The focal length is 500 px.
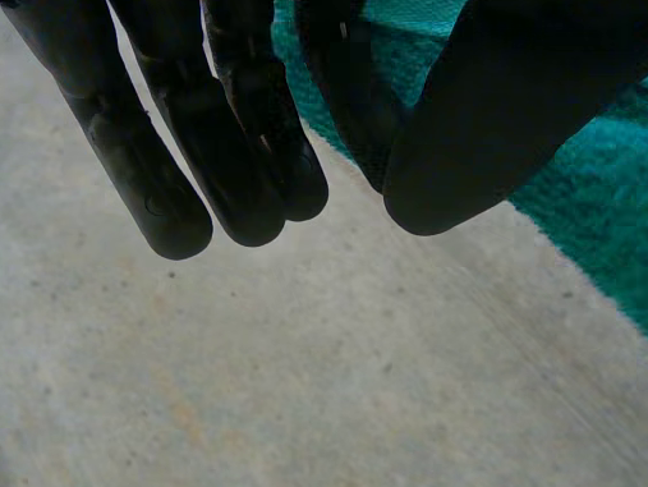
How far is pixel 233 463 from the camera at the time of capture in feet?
1.737

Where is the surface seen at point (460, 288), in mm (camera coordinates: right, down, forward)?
(159, 52, 586)

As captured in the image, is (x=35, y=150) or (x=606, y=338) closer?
(x=606, y=338)

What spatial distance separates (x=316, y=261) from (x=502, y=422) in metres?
0.272

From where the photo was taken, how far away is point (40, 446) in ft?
1.814

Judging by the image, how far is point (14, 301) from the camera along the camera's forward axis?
62.7 cm

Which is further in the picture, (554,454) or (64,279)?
(64,279)

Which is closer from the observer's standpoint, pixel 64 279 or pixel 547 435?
pixel 547 435

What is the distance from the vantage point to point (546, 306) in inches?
22.40

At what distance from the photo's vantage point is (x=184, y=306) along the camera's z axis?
1.987 feet

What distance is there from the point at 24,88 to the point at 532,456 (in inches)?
33.58

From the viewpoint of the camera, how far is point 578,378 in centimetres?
53.4

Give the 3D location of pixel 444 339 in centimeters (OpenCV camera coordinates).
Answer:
(13.4, 10.8, 56.4)

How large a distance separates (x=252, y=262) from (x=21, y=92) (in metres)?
0.479

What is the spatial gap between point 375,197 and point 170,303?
287 millimetres

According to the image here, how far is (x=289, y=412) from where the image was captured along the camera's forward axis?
0.546 meters

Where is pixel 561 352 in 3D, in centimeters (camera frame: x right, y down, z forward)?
(25.8, 11.8, 54.7)

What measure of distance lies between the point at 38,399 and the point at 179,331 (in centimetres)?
18.1

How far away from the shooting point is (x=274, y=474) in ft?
1.710

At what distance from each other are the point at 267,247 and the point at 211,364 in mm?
157

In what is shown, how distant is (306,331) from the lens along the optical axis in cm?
58.1
